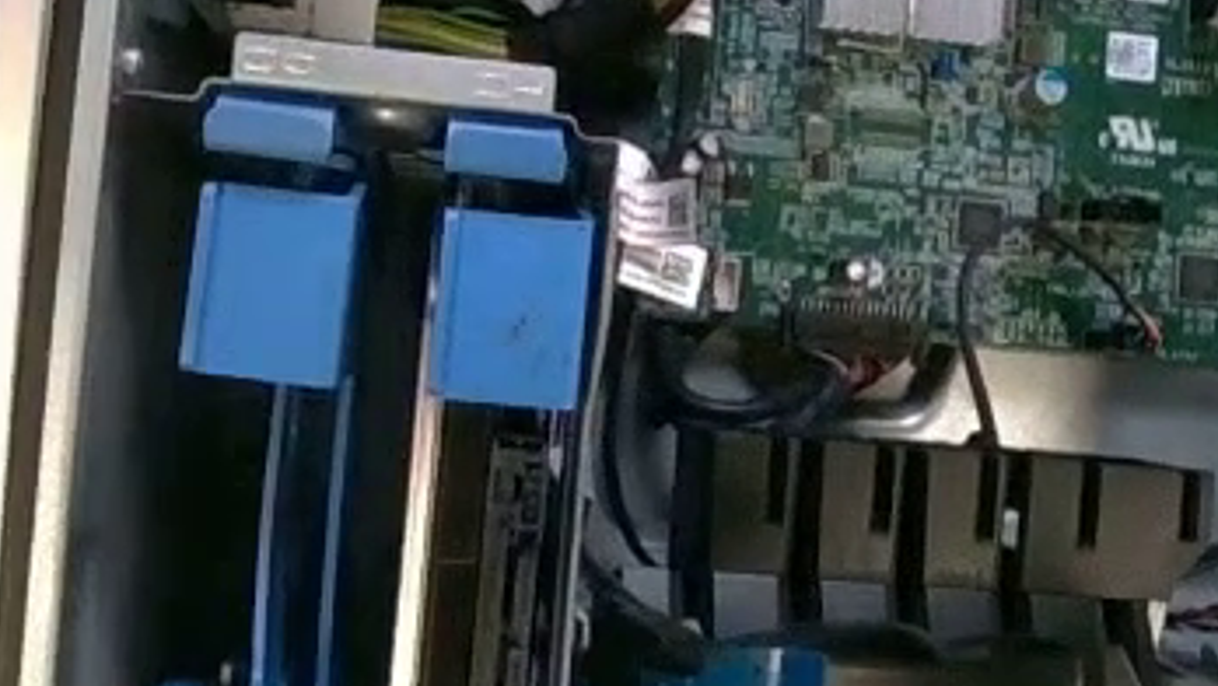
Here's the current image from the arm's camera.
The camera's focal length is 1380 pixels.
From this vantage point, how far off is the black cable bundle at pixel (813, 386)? 320mm.
